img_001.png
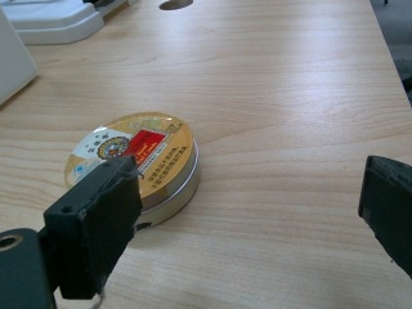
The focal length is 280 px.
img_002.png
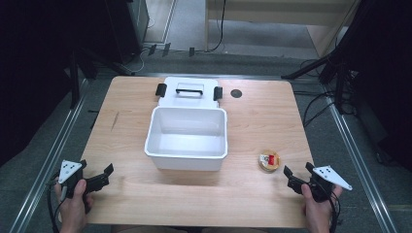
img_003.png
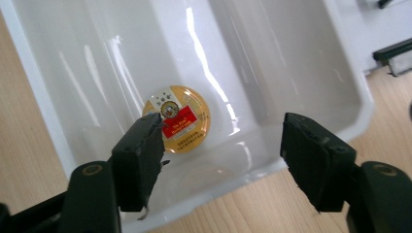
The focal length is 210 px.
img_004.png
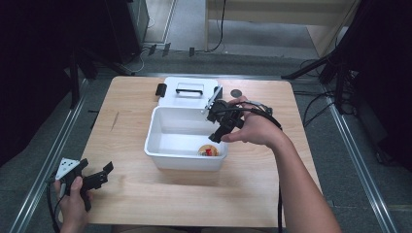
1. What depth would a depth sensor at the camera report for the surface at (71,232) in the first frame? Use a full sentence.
The surface at (71,232) in the first frame sits 65 mm from the camera.
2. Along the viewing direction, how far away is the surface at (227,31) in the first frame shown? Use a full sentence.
Measured from the camera, the surface at (227,31) in the first frame shown is 302 mm away.
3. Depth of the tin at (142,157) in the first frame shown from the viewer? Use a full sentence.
The distance between the lens and the tin at (142,157) in the first frame shown is 147 mm.
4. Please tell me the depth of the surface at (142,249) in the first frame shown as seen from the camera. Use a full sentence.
The camera sees the surface at (142,249) in the first frame shown at a depth of 136 mm.
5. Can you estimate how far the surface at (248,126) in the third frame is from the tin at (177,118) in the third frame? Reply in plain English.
Straight-line distance, the tin at (177,118) in the third frame to the surface at (248,126) in the third frame: 85 mm.
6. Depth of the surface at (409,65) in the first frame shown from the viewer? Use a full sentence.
The distance from the camera to the surface at (409,65) in the first frame shown is 1255 mm.
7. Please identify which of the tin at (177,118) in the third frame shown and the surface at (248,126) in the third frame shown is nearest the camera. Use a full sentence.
Depth-wise, of the tin at (177,118) in the third frame shown and the surface at (248,126) in the third frame shown, the nearer is the tin at (177,118) in the third frame shown.
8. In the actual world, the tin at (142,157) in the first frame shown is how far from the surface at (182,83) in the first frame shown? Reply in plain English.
Straight-line distance, the tin at (142,157) in the first frame shown to the surface at (182,83) in the first frame shown: 112 mm.
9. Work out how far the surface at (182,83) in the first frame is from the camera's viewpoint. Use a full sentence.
The range from the camera to the surface at (182,83) in the first frame is 239 mm.
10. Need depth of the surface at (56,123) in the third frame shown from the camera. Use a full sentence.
The surface at (56,123) in the third frame shown lies at roughly 115 mm from the camera.
